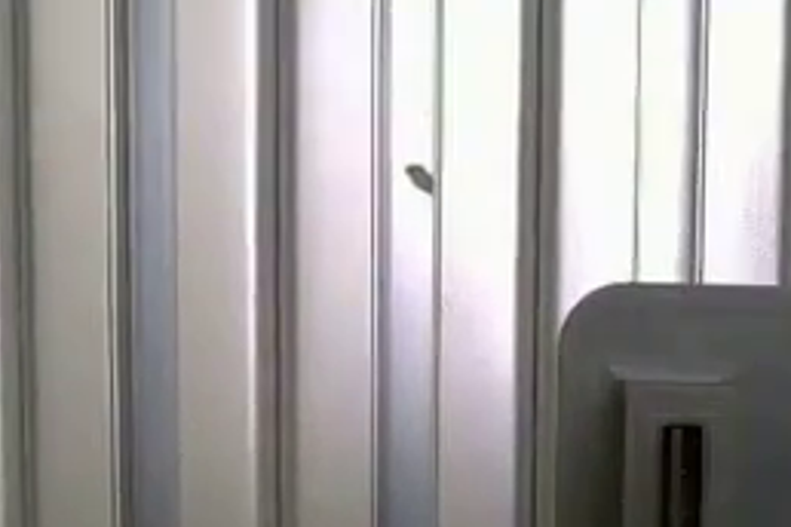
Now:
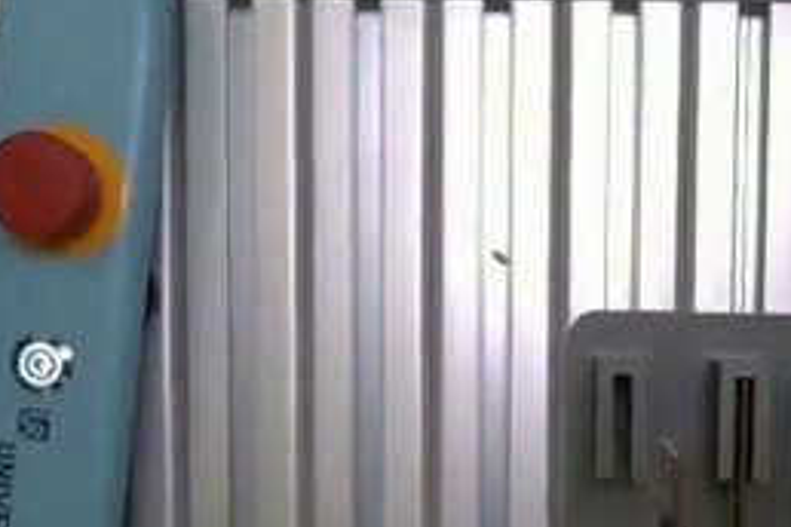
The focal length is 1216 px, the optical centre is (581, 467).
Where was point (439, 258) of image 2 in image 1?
[295, 177]
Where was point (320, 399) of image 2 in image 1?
[50, 466]
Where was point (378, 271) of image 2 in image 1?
[170, 202]
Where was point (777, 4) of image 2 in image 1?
out of view
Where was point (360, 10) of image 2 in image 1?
out of view
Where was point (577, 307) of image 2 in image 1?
[577, 270]
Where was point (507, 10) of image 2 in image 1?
out of view
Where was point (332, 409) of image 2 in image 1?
[75, 485]
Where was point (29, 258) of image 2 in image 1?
out of view
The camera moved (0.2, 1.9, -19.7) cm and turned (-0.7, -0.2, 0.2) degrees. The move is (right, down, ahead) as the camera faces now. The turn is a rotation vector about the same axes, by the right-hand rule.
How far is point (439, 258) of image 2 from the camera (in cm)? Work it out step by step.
Same point in image 1: (295, 177)
Lens distortion: small
Corrected for the turn = (295, 177) rotated by (0.7, 0.2, -0.2) degrees = (298, 162)
Shift in x = 298 - 439 = -141 px
Pixels from centre = 298 - 581 = -283 px
Depth = (focal length * move right - pixels from centre * move ahead) / shift = (1216 * 0.2 - (-283) * (-19.7)) / (-141) = (243.2 - 5575.1) / (-141) = -5331.9 / (-141) = 37.8 cm
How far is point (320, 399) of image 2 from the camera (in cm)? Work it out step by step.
Same point in image 1: (50, 466)
Lens distortion: small
Corrected for the turn = (50, 466) rotated by (0.7, 0.2, -0.2) degrees = (55, 453)
Shift in x = 55 - 320 = -265 px
Pixels from centre = 55 - 581 = -526 px
Depth = (focal length * move right - pixels from centre * move ahead) / shift = (1216 * 0.2 - (-526) * (-19.7)) / (-265) = (243.2 - 10362.2) / (-265) = -10119 / (-265) = 38.2 cm
